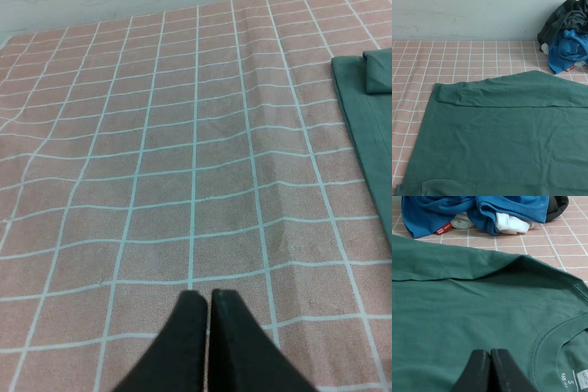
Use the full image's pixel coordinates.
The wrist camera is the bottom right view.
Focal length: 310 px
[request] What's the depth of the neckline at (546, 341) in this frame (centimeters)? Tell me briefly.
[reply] 34.4 cm or so.
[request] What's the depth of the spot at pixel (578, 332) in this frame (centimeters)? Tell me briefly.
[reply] 35.1 cm or so.
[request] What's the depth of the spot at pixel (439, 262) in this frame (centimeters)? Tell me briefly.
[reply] 46.5 cm or so.
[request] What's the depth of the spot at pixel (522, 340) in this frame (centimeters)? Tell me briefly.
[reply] 34.7 cm or so.
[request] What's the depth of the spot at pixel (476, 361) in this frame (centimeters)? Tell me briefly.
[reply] 10.2 cm or so.
